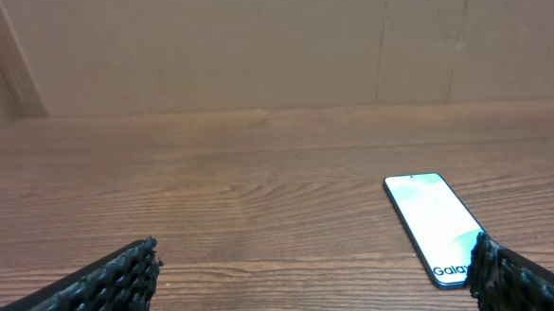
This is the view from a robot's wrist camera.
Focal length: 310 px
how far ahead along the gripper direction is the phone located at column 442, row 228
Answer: Looks like 0.175 meters.
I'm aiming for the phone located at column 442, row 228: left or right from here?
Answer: It's right for the phone located at column 442, row 228.
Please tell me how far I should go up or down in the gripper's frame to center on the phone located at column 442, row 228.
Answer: The gripper should go 0.139 meters down.
